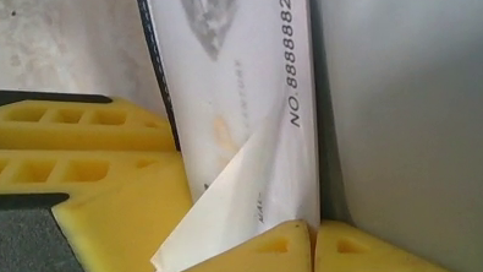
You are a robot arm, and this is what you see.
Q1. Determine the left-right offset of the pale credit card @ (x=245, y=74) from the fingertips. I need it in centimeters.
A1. The lateral offset of the pale credit card @ (x=245, y=74) from the gripper fingertips is 1.4 cm left.

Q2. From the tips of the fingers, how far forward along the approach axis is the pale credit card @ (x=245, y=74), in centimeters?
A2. For the fingertips to be even with the pale credit card @ (x=245, y=74), the arm must advance 1.6 cm.

